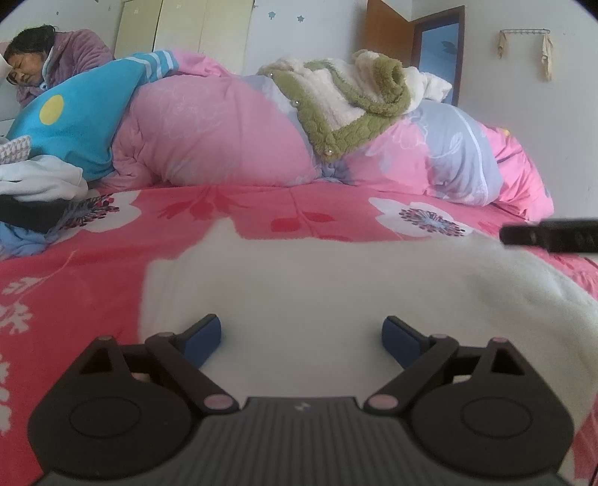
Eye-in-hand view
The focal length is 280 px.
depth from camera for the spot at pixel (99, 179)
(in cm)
41.8
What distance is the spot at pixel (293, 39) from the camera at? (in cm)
199.2
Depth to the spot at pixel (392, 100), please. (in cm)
47.2
